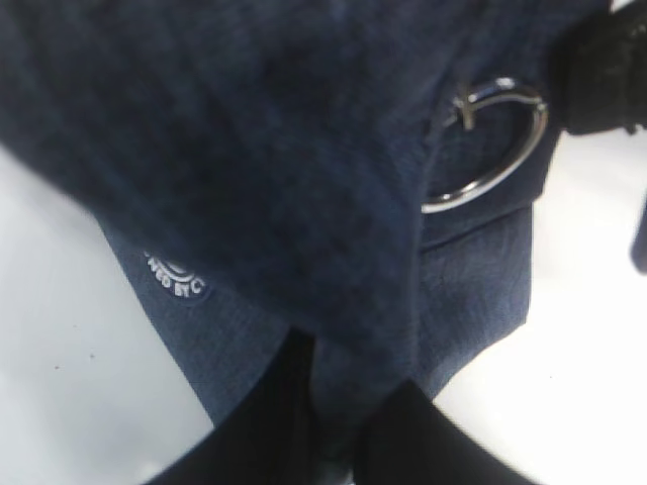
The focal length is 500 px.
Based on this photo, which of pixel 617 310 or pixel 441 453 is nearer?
pixel 441 453

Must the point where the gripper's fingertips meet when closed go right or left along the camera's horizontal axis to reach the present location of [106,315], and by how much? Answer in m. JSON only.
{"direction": "left", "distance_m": 0.093}

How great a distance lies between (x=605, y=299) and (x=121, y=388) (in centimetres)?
21.9

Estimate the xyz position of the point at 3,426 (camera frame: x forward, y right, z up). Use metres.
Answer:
(0.184, -0.118, -0.074)

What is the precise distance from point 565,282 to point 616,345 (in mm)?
34

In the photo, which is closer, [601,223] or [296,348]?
[296,348]

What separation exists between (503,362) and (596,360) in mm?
43

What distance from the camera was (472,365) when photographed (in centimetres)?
21.5

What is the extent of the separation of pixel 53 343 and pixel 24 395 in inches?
0.83

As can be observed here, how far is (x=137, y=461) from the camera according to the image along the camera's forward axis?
183 mm

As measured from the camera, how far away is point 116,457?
183 millimetres

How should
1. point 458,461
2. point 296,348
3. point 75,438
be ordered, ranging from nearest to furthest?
point 458,461, point 296,348, point 75,438

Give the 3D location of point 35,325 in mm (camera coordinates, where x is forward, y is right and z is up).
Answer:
(204, -117, -40)

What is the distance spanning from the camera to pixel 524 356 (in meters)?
0.220

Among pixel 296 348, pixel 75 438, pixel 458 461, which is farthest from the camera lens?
pixel 75 438

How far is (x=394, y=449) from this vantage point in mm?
69

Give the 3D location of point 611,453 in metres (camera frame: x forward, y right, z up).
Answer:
(0.203, 0.116, -0.092)

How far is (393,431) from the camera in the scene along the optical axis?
0.074 metres

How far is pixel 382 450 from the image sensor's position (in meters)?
0.069

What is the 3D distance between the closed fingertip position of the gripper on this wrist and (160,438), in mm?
104

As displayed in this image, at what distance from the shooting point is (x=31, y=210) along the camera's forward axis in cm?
23.1

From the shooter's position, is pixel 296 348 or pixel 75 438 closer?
pixel 296 348

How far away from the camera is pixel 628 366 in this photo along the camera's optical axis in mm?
223

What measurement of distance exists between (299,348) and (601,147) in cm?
26.3

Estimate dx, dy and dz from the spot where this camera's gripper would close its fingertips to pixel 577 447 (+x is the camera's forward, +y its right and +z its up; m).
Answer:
(0.082, 0.100, -0.057)

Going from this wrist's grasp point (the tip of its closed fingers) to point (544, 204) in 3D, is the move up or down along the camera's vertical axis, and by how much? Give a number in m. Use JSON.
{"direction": "up", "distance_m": 0.043}
